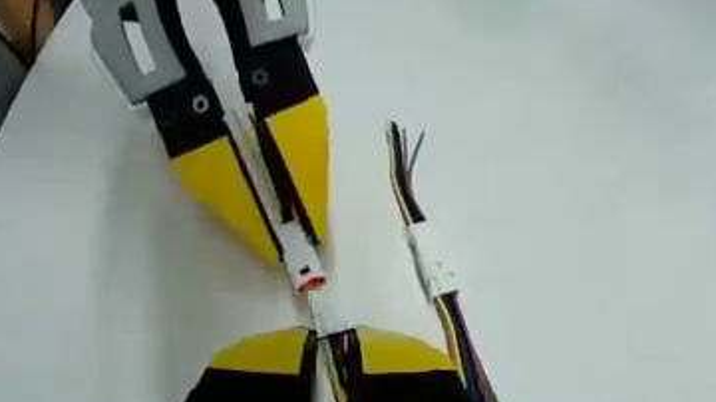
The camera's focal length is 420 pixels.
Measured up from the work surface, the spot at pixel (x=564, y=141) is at zero inches.
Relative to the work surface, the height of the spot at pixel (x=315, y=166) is two inches.
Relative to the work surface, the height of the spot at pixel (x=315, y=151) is two inches.
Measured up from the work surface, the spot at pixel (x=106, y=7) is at four inches.
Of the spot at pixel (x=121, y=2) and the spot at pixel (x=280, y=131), the spot at pixel (x=280, y=131) is lower.
